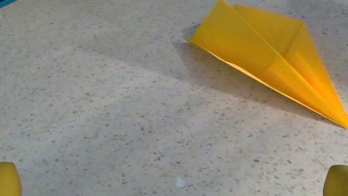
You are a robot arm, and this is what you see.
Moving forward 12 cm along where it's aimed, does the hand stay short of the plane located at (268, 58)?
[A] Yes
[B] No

A

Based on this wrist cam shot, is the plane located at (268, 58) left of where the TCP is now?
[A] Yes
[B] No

B

